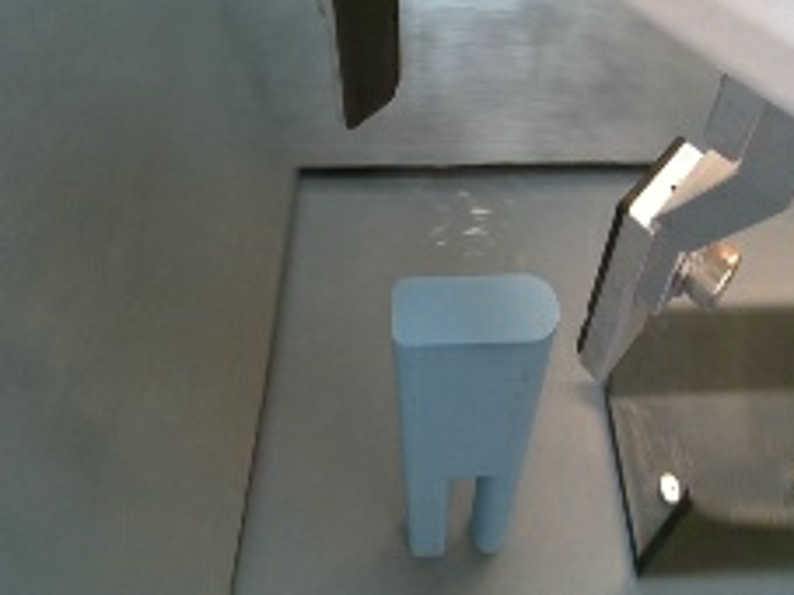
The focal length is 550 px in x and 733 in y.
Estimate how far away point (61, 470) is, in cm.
23.0
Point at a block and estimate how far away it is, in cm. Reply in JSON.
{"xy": [470, 355], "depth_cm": 17.2}
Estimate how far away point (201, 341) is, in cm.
30.1
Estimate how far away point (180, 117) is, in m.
0.33
